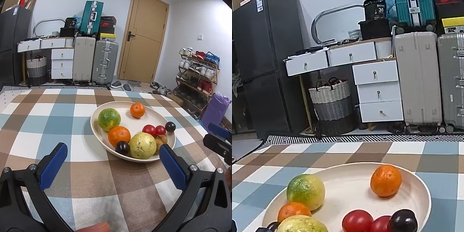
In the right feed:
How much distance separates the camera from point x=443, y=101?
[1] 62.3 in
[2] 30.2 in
1
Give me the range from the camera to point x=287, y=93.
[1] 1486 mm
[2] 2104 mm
2
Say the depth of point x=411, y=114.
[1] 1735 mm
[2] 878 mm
1
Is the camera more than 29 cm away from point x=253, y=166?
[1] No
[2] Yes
2
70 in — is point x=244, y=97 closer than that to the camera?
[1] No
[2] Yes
1
